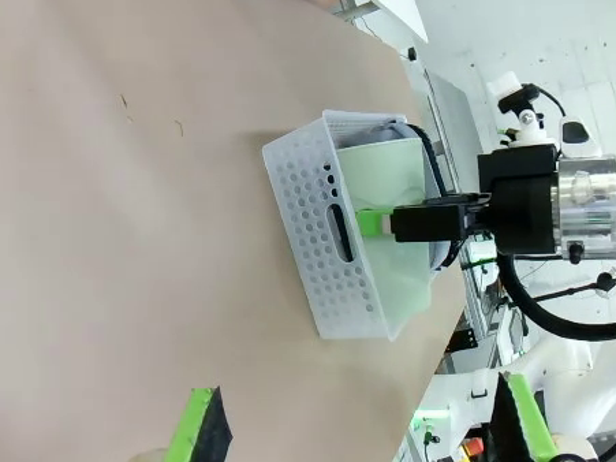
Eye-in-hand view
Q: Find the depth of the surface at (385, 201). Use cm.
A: 42.6cm
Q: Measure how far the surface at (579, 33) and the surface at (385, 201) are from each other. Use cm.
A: 298.3cm
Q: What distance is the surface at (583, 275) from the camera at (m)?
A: 2.610m
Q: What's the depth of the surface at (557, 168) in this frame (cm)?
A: 34.9cm
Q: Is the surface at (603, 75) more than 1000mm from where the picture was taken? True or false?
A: True
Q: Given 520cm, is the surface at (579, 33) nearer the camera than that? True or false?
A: True
